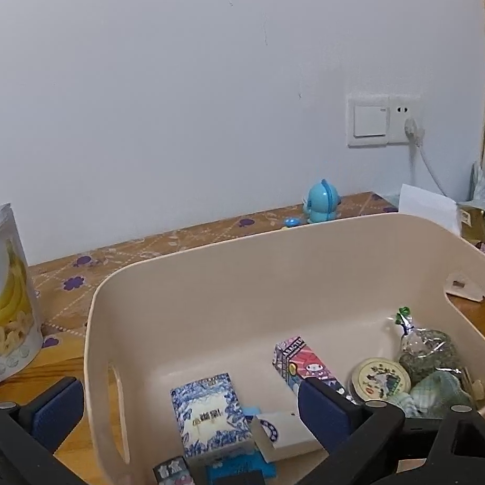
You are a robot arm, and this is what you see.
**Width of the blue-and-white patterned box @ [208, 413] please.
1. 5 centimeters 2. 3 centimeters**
1

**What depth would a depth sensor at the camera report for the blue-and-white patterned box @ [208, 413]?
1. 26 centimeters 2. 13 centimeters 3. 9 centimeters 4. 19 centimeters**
1

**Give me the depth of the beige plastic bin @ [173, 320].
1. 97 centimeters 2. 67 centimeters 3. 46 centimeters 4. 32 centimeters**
4

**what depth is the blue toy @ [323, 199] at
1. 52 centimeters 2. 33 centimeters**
1

